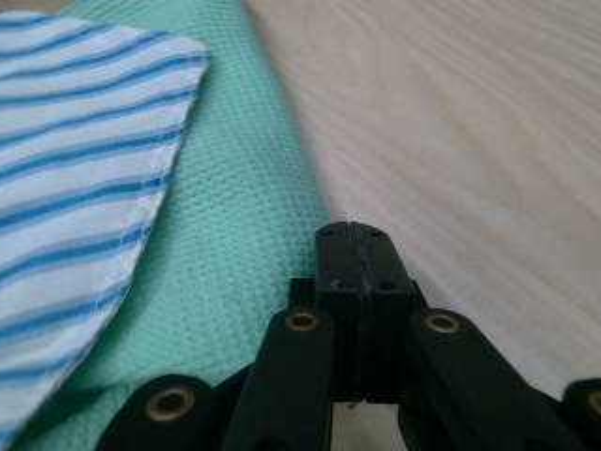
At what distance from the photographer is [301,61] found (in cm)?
16.0

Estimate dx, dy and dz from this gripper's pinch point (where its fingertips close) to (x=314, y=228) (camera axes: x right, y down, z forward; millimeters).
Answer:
(-7, -6, -11)

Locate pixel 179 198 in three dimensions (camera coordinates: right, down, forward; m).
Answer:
(-0.033, -0.007, 0.110)

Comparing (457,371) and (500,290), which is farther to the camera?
(500,290)

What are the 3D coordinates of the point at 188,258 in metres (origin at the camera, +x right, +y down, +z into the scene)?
(-0.027, 0.008, 0.098)

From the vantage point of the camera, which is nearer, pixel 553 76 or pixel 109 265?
pixel 109 265

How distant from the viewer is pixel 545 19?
158mm

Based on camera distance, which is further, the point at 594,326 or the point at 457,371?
the point at 594,326

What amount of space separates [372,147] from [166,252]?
7.7 cm

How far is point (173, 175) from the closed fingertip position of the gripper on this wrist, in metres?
0.051

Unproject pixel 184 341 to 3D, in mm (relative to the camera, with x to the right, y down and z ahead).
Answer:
(-25, 25, 89)

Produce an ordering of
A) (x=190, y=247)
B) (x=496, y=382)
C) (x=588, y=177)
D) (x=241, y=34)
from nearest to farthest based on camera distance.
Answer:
(x=496, y=382) < (x=190, y=247) < (x=588, y=177) < (x=241, y=34)

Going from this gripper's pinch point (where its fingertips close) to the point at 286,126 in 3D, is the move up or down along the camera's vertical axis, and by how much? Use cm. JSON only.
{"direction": "up", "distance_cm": 3.7}

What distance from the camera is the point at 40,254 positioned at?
105 millimetres

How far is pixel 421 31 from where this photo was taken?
162 mm

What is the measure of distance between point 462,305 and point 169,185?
89 millimetres

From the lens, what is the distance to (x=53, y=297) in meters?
0.097

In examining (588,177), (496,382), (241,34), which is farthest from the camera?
(241,34)

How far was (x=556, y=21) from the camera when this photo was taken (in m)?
0.157

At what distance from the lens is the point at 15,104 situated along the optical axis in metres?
0.161

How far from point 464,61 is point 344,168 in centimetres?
6.6

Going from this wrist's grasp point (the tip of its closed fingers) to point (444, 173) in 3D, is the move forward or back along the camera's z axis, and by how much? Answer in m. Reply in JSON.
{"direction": "forward", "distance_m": 0.021}

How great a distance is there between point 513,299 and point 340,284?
66 millimetres

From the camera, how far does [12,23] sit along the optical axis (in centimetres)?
18.5

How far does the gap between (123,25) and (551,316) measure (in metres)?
0.192

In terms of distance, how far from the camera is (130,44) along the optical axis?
16.5cm

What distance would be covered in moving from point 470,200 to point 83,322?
0.113m
